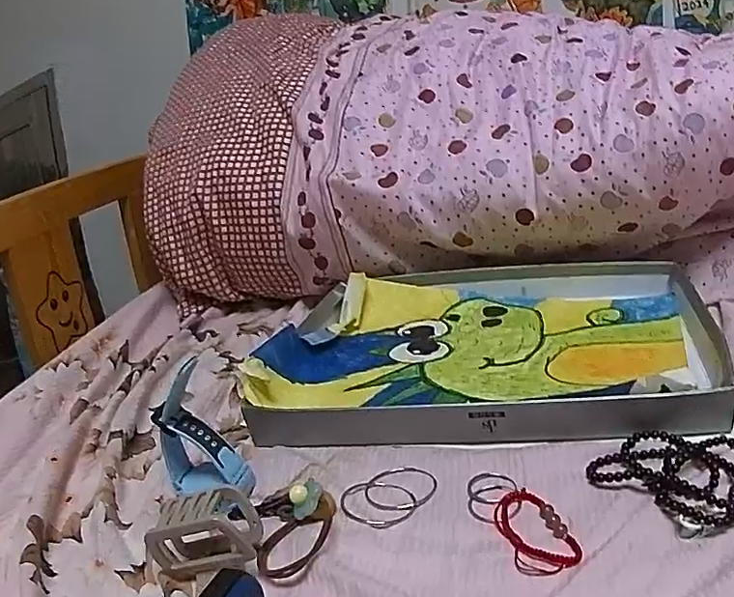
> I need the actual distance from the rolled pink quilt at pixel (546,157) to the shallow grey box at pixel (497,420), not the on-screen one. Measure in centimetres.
27.8
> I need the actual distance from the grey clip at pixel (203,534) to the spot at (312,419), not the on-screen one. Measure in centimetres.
12.1
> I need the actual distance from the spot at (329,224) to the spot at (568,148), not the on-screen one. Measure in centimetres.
24.5
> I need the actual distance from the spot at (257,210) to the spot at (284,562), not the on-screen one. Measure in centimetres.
42.7
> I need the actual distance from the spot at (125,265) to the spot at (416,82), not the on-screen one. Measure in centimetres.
123.4
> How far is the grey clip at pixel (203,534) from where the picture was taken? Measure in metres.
0.312
